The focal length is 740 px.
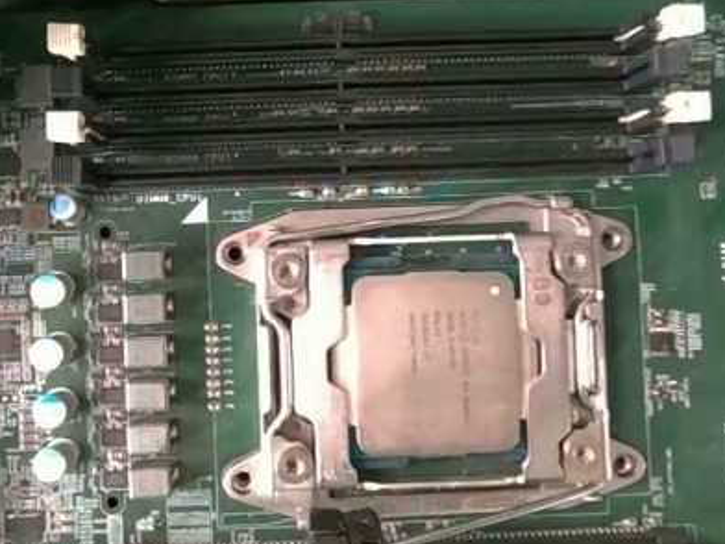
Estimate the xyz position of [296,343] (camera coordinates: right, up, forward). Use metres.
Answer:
(-0.016, -0.017, 0.175)

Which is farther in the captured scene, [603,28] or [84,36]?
[603,28]

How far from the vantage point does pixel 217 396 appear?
17.9cm

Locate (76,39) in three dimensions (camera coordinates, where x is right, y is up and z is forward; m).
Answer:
(-0.064, 0.052, 0.157)

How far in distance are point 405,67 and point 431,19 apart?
0.047ft

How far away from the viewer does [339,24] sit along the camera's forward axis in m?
0.181

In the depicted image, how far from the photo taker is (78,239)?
17.6 cm

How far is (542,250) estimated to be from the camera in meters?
0.180

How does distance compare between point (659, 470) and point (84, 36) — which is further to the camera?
point (659, 470)

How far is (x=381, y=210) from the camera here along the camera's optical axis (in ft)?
0.595

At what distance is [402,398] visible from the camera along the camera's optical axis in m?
0.176

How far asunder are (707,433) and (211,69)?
0.153m

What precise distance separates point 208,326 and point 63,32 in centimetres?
7.6

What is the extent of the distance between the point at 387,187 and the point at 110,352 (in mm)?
79

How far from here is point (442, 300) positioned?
0.579ft

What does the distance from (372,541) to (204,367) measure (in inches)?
2.59

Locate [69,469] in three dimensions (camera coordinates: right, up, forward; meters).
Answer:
(-0.070, -0.047, 0.170)

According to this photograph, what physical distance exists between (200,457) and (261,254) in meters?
0.052

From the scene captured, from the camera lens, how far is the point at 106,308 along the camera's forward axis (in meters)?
0.175

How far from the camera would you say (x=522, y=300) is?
17.9 centimetres
